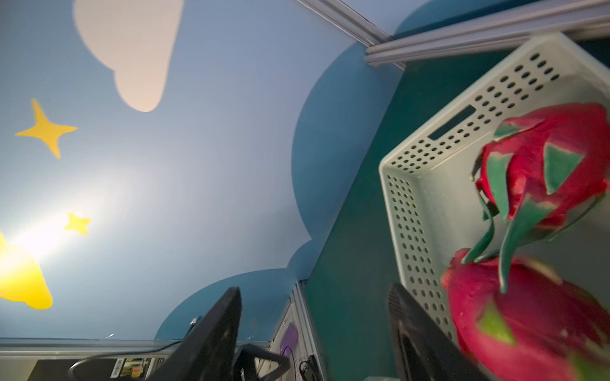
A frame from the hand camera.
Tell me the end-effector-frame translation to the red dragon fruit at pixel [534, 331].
17.0 centimeters to the right; 8.1 centimeters down; 3.8 centimeters forward
